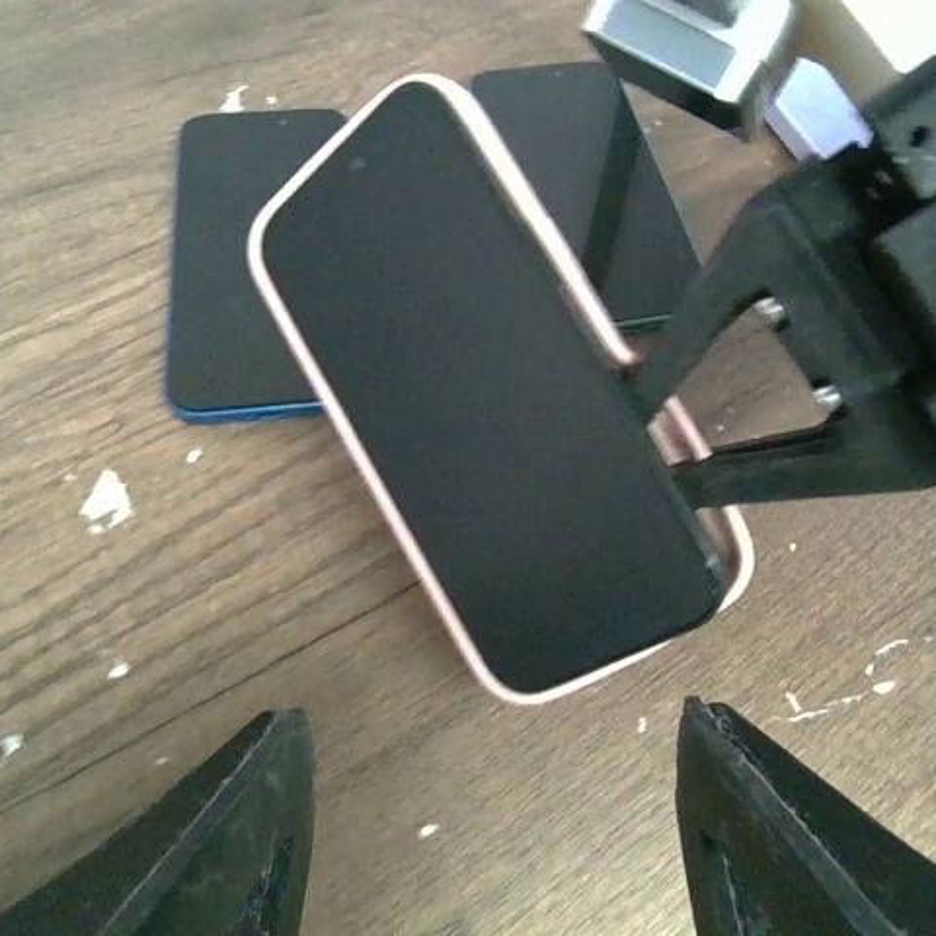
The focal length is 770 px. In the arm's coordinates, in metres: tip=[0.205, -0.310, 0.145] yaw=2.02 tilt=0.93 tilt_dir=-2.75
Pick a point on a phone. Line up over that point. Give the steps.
Phone: pixel (441, 320)
Where the gripper would land: (463, 827)
Offset right in the image ≈ -0.010 m
Offset up in the image ≈ 0.107 m
Image right, in the arm's axes = (cos(yaw), sin(yaw)) = (cos(2.02), sin(2.02)) = (-0.434, 0.901)
Image up, in the arm's axes = (-sin(yaw), cos(yaw)) = (-0.901, -0.434)
Move = offset right × image right + offset up × image up = -0.010 × (-0.434, 0.901) + 0.107 × (-0.901, -0.434) = (-0.092, -0.055) m
Goal = tip + move = (0.205, -0.310) + (-0.092, -0.055) = (0.113, -0.365) m
Distance to move = √((-0.092)² + (-0.055)²) = 0.107 m
Lined up to begin with (within 0.02 m)? 0.107 ≥ 0.02, so no
